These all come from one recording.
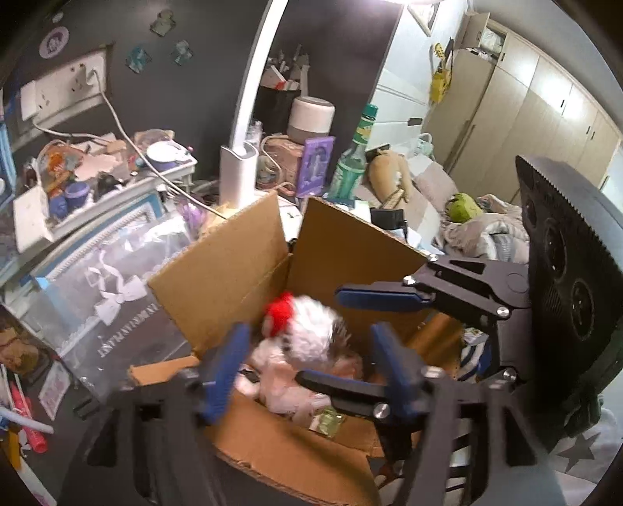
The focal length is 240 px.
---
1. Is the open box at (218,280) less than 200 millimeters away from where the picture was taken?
Yes
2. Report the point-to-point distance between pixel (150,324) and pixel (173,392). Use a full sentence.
Between pixel (150,324) and pixel (173,392), the distance is 208 millimeters.
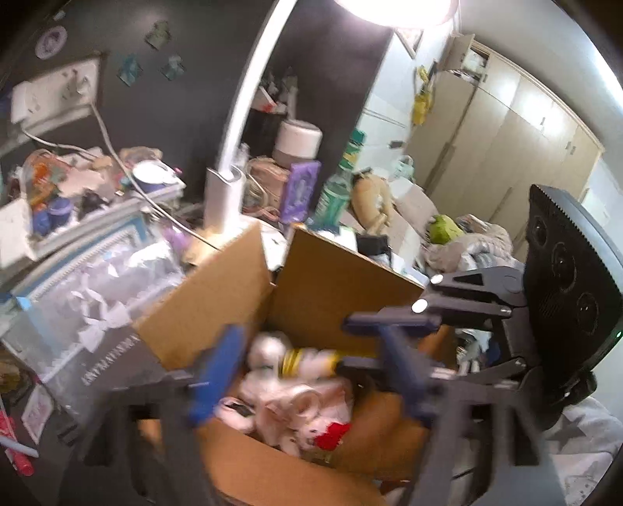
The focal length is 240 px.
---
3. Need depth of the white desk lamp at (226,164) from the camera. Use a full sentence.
The white desk lamp at (226,164) has a depth from the camera of 321 millimeters.
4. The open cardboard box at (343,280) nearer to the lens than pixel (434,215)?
Yes
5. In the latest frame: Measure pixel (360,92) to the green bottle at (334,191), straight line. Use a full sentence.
Pixel (360,92) and the green bottle at (334,191) sit about 233 millimeters from each other.
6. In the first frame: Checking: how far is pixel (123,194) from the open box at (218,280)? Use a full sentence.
The direct distance between pixel (123,194) and the open box at (218,280) works out to 164 millimeters.
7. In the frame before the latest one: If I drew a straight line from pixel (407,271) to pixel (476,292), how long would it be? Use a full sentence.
Between pixel (407,271) and pixel (476,292), the distance is 70 millimeters.
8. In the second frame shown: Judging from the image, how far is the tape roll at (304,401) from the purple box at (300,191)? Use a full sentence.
The vector from the tape roll at (304,401) to the purple box at (300,191) has a length of 409 millimeters.
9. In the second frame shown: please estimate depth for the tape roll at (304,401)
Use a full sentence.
Looking through the camera, the tape roll at (304,401) is about 200 millimeters away.
